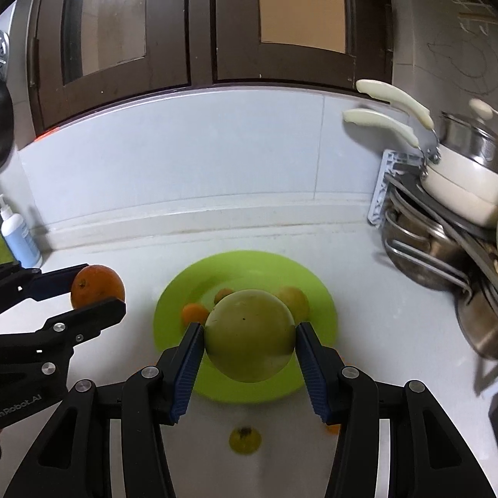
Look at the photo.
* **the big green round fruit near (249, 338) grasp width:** 4 cm
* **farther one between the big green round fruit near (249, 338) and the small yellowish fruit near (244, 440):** The small yellowish fruit
